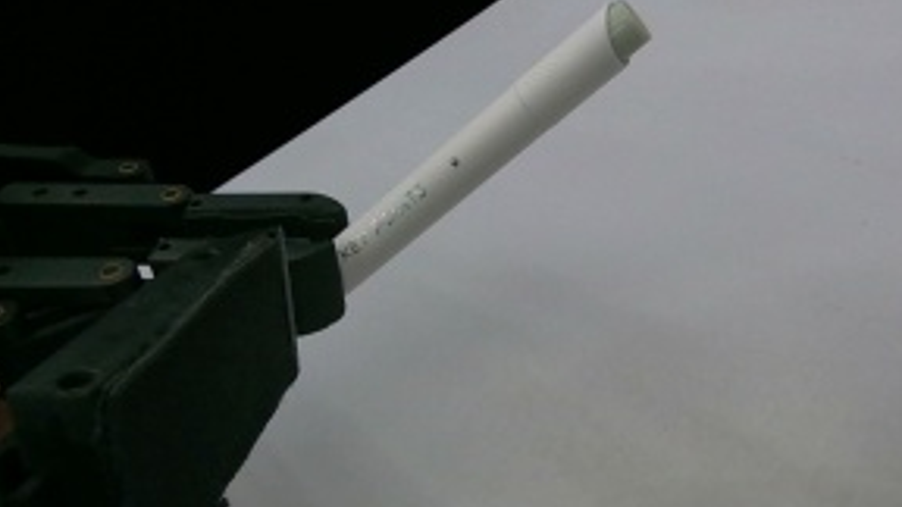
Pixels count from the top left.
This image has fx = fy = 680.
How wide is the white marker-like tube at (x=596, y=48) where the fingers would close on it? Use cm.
roughly 1.1 cm
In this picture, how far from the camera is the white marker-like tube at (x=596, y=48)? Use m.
Around 0.133 m.
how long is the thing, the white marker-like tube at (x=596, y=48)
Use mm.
Somewhere around 87 mm.
